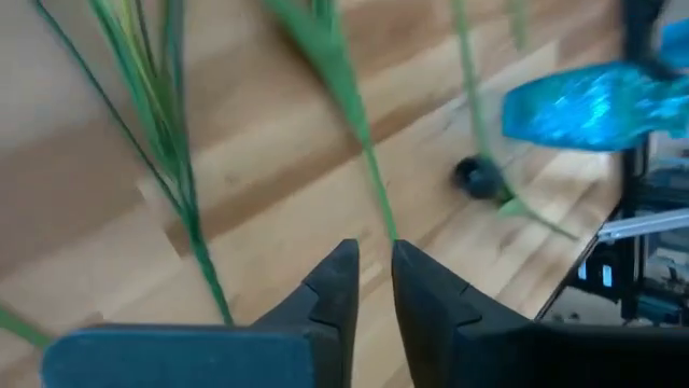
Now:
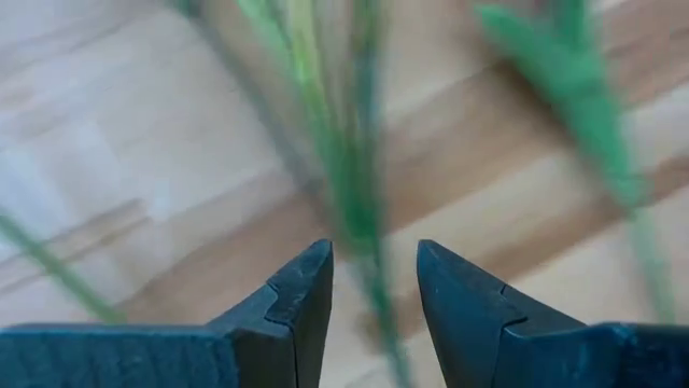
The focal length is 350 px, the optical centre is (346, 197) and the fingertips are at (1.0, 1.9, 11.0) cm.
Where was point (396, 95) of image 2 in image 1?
[194, 36]
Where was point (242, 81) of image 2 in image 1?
out of view
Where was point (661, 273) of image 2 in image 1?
[386, 189]
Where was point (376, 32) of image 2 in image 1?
out of view
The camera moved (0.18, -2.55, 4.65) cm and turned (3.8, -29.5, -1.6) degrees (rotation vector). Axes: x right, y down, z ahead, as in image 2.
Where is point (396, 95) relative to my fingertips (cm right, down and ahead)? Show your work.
Match in image 1: (194, 36)
Lens distortion: small, but the shift is too small to rely on once the turn is undone
Estimated depth ≈ 14.0 cm
Right of the camera = (x − centre x) × depth / focal length = (396 − 346) × 14.0 / 350 = 2.0 cm
Down from the camera = (y − centre y) × depth / focal length = (95 − 197) × 14.0 / 350 = -4.1 cm
Offset = (right, down, depth) − fingertips = (2.0, -4.1, 14.0) − (1.0, 1.9, 11.0) = (1.0, -6.0, 3.0) cm
Is that point where the fingertips would close? no
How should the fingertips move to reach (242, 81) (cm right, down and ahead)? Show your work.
Match in image 1: out of view, so can't triangulate
Estimated depth ≈ 13.1 cm
Right of the camera = (x − centre x) × depth / focal length = (242 − 346) × 13.1 / 350 = -3.9 cm
Down from the camera = (y − centre y) × depth / focal length = (81 − 197) × 13.1 / 350 = -4.3 cm
Offset = (right, down, depth) − fingertips = (-3.9, -4.3, 13.1) − (1.0, 1.9, 11.0) = (-4.9, -6.2, 2.1) cm
Is that point where the fingertips would close? no
